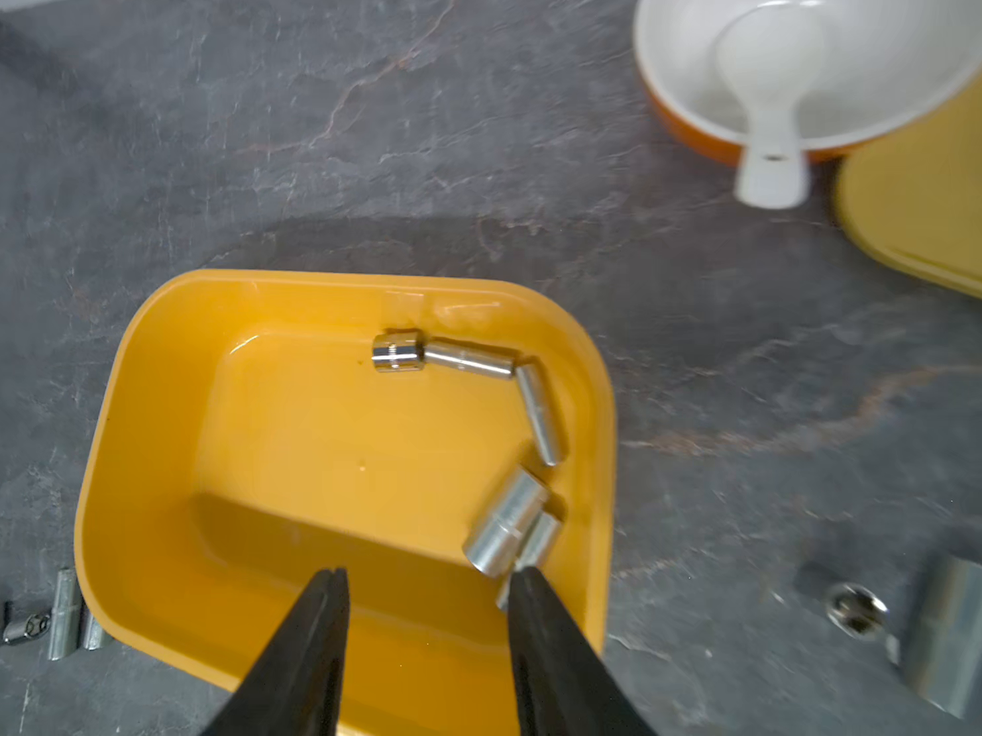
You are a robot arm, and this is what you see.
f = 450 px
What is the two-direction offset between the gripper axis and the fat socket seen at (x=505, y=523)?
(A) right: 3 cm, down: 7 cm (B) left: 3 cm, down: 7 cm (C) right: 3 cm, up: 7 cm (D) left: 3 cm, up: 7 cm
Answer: (A) right: 3 cm, down: 7 cm
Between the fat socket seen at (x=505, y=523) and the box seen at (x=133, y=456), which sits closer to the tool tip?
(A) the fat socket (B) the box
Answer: (A) the fat socket
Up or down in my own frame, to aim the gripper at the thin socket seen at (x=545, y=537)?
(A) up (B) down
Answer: (B) down
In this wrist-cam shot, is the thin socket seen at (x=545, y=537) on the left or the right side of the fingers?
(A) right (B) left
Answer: (A) right
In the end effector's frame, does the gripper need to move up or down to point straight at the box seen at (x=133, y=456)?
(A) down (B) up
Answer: (A) down
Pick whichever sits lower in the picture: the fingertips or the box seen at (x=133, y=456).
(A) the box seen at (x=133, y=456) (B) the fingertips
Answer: (B) the fingertips
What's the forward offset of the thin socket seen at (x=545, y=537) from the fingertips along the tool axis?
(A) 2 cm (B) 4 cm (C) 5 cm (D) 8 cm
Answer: (D) 8 cm
